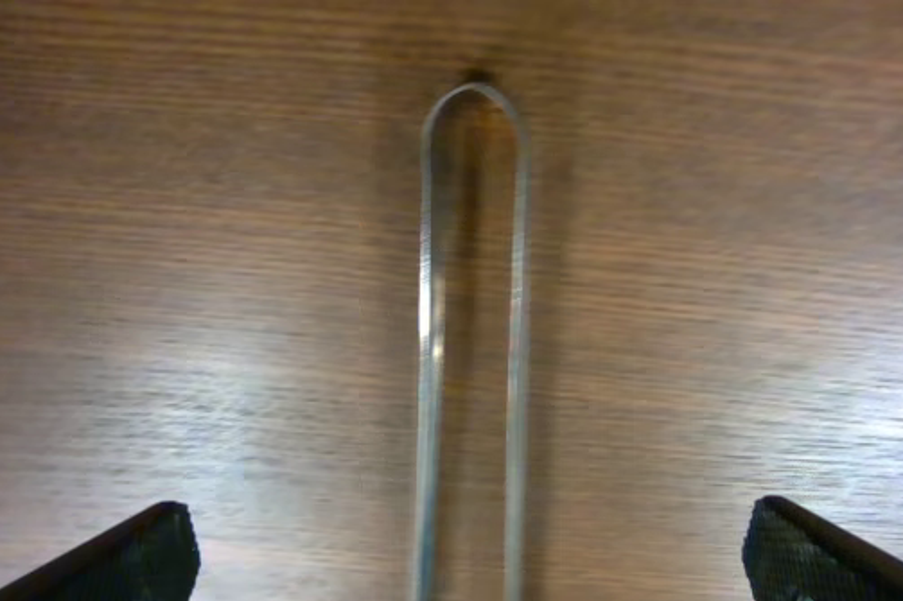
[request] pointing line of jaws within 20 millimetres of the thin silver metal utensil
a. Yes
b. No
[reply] b
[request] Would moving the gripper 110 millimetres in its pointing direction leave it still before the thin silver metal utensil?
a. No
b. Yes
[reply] a
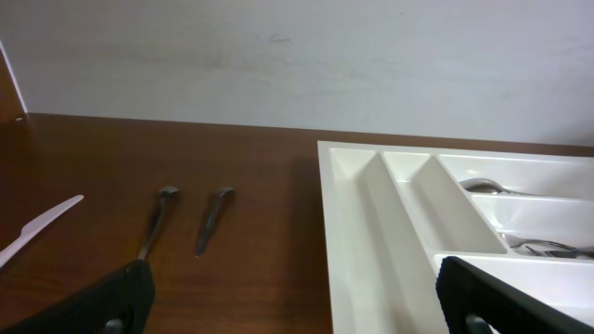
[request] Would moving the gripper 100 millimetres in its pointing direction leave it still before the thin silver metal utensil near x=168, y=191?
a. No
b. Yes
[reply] b
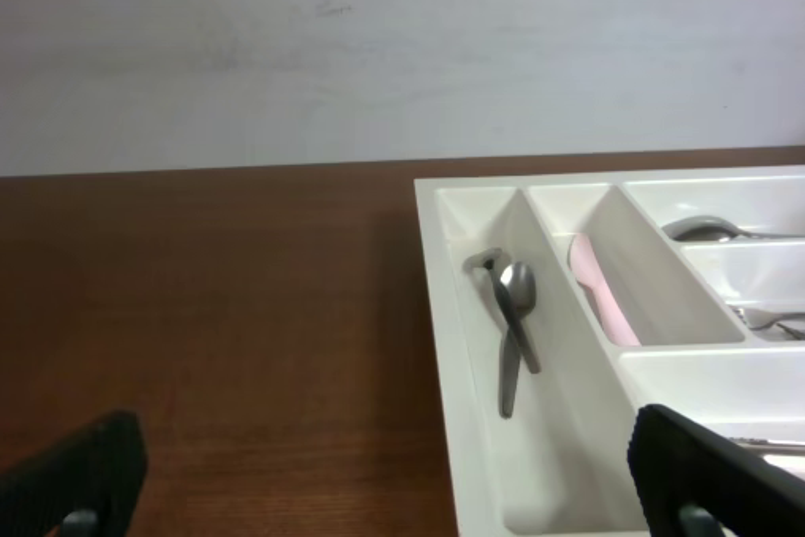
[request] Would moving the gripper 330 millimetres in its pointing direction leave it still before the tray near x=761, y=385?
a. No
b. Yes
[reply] a
